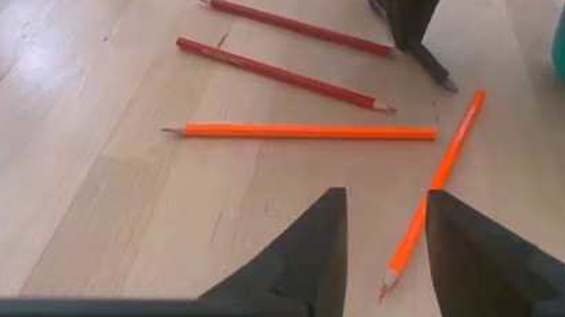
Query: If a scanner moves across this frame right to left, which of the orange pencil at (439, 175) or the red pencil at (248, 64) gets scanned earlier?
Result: the orange pencil
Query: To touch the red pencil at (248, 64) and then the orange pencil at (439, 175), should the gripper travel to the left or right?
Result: right
